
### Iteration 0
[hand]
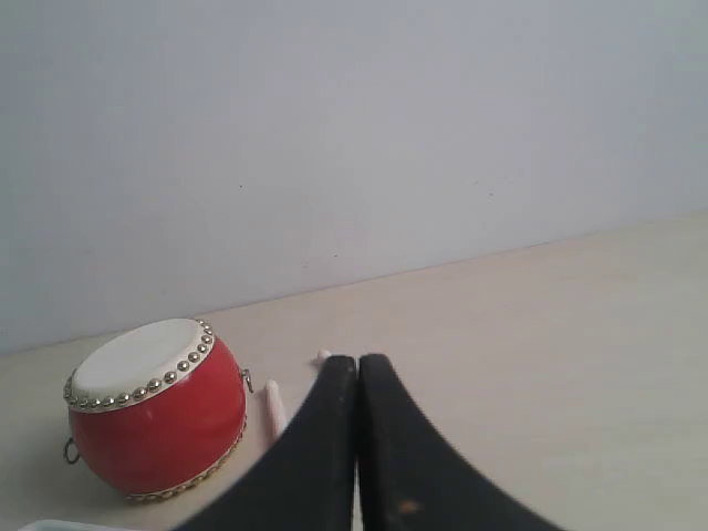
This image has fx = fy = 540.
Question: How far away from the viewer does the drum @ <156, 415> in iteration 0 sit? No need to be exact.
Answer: 41 centimetres.

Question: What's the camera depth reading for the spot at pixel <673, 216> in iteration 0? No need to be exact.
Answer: 67 centimetres.


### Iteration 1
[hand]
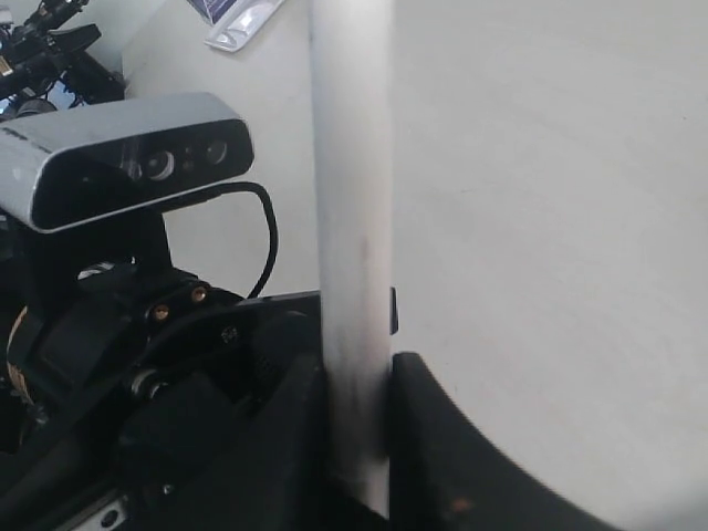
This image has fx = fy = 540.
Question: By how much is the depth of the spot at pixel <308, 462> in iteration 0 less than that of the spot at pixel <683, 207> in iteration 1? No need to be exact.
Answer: 22 centimetres.

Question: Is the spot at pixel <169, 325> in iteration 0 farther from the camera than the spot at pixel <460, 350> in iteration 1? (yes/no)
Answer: Yes.

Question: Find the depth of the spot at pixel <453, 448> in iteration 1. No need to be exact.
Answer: 8 centimetres.

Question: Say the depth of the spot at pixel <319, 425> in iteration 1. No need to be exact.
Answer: 9 centimetres.

